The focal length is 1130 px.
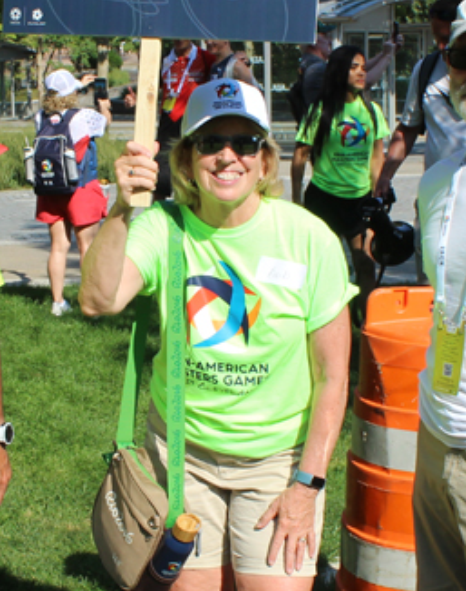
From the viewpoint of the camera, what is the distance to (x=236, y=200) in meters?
2.97

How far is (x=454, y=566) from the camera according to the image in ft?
9.86

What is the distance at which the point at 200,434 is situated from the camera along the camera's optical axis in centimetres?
303

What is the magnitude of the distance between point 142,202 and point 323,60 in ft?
22.7

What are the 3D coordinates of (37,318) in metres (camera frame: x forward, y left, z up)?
(9.22, 1.61, -0.19)

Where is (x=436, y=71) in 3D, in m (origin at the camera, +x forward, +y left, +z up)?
(6.43, -1.14, 1.25)

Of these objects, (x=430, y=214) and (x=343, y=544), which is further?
(x=343, y=544)

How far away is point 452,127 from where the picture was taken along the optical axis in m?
6.11

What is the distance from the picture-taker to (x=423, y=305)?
406 centimetres

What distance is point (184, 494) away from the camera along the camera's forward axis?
304 centimetres

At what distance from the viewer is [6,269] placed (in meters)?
11.4

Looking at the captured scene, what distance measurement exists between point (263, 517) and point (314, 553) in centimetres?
18

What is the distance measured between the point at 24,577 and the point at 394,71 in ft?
83.1

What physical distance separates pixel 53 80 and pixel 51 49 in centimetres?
3273

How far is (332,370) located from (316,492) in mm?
328

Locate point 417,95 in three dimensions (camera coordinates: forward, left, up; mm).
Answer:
(6615, -1066, 1154)

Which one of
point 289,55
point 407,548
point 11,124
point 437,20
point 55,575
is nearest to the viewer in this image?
point 407,548

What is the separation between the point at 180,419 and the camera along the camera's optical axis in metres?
3.03

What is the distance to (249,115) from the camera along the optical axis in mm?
2930

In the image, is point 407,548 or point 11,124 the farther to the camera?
point 11,124

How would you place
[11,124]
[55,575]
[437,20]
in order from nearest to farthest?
1. [55,575]
2. [437,20]
3. [11,124]

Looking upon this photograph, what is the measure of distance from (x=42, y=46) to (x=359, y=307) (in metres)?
33.1

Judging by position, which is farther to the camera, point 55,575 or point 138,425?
point 138,425
